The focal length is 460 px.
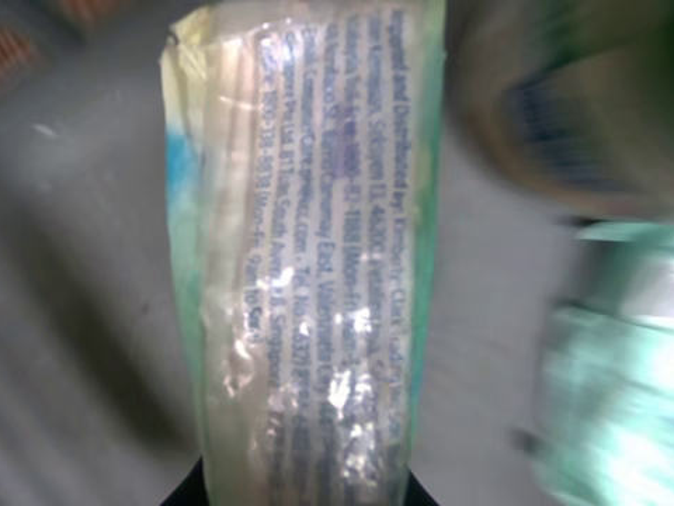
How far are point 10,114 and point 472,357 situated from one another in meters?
0.132

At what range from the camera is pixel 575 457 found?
12.1cm

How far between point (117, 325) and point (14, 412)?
4.0 cm

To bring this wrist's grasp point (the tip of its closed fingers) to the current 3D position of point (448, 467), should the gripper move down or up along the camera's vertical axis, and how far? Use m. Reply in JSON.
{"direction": "down", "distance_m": 0.027}

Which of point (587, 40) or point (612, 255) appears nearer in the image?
point (587, 40)

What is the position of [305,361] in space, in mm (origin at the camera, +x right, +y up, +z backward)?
(-3, -11, -48)

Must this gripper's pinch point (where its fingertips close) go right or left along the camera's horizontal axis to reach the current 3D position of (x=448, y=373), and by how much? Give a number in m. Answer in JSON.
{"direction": "right", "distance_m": 0.039}

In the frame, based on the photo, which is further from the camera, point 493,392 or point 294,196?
point 493,392

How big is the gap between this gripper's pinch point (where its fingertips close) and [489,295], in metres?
0.061

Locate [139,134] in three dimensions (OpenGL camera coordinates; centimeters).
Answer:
(-5.0, 3.0, -11.2)

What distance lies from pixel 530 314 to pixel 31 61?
0.440ft

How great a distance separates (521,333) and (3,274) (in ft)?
0.458

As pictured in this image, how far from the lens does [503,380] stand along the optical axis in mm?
128

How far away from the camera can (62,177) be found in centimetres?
11.2

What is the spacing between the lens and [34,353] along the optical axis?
0.118 meters

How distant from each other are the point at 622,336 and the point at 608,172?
2.22 inches

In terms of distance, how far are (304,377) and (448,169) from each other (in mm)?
85

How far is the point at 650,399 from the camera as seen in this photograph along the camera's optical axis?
112mm

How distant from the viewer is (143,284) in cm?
11.7

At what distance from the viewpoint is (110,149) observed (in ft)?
0.366

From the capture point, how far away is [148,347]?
0.394 feet

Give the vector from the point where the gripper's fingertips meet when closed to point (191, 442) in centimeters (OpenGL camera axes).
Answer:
(-3.3, -1.9, -3.0)

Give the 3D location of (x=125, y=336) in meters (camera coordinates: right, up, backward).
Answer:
(-0.057, -0.023, -0.119)

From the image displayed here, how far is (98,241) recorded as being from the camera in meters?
0.115

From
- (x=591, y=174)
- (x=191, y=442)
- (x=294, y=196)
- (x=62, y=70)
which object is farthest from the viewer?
(x=191, y=442)

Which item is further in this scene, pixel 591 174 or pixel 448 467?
pixel 448 467

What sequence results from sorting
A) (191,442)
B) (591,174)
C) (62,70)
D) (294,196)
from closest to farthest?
1. (294,196)
2. (591,174)
3. (62,70)
4. (191,442)
